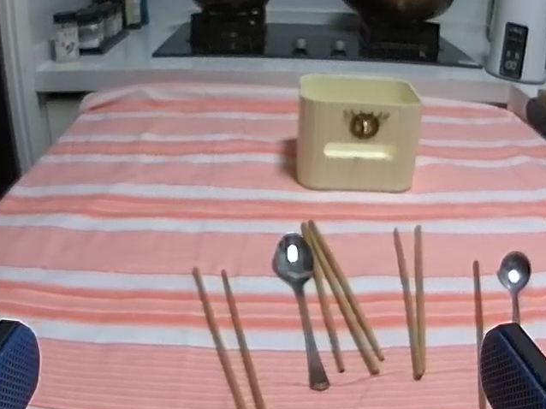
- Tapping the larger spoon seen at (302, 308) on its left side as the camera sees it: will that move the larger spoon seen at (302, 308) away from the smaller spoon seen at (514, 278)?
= no
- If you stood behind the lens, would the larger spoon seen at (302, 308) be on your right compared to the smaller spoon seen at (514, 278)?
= no
